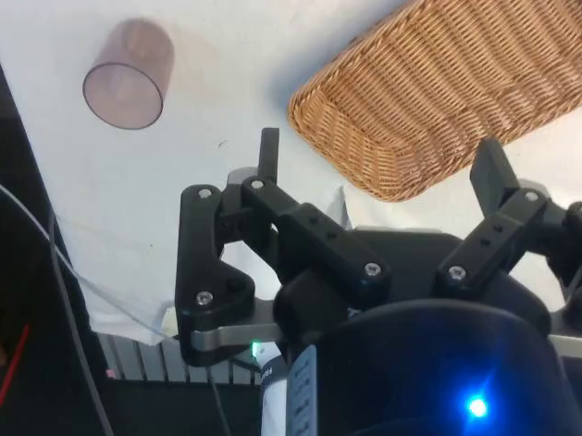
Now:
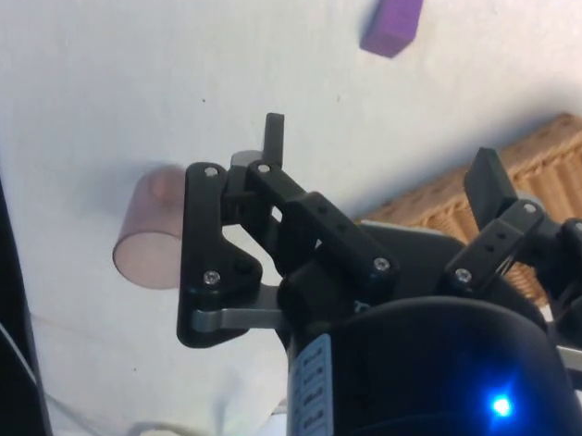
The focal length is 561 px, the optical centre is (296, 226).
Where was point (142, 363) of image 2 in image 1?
[158, 238]
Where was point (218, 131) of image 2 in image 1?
out of view
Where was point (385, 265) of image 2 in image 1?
moved
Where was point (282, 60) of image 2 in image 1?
out of view
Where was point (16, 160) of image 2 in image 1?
[8, 25]
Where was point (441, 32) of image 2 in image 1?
out of view
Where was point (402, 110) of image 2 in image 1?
out of view
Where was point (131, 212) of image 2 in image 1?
[103, 54]
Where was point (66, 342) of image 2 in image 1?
[86, 219]
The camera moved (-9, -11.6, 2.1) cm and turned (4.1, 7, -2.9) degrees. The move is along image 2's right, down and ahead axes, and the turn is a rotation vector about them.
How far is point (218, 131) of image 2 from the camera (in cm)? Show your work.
In image 1: out of view, so can't triangulate
Depth ≈ 49.9 cm
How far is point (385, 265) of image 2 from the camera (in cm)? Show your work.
In image 1: it moved, so can't triangulate
Depth ≈ 13.7 cm
